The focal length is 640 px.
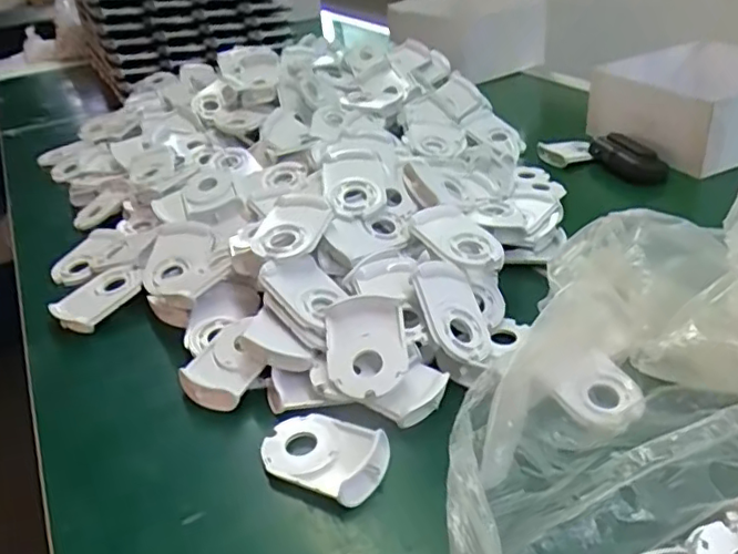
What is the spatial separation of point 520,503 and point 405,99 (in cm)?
64.5

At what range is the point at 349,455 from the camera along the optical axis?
0.42 m

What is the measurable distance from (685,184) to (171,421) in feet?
2.10

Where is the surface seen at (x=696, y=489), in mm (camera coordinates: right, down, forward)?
(179, 116, 351)

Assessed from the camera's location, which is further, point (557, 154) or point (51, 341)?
point (557, 154)

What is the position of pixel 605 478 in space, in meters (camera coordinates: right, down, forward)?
(0.138, 0.117, 0.374)

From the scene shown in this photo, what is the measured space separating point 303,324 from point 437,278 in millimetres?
111

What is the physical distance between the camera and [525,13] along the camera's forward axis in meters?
1.33

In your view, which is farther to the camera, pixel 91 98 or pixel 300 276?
pixel 91 98

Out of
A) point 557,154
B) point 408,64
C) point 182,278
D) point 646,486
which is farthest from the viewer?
point 408,64

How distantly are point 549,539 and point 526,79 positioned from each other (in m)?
1.05

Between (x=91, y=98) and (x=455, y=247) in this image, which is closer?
(x=455, y=247)

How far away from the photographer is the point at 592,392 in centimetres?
45.6

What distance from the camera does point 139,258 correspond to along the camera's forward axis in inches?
23.82

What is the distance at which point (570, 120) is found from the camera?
1.30 metres

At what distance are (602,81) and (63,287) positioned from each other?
2.291 ft

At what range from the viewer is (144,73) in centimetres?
111.7

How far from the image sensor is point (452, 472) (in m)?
0.38

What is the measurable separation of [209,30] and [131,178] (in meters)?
0.56

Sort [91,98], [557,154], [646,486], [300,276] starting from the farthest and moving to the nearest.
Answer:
[91,98], [557,154], [300,276], [646,486]

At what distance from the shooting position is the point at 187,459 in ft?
1.46

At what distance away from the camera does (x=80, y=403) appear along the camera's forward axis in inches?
19.33

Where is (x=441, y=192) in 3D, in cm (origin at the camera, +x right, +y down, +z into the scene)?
(7.2, -8.4, 63.7)
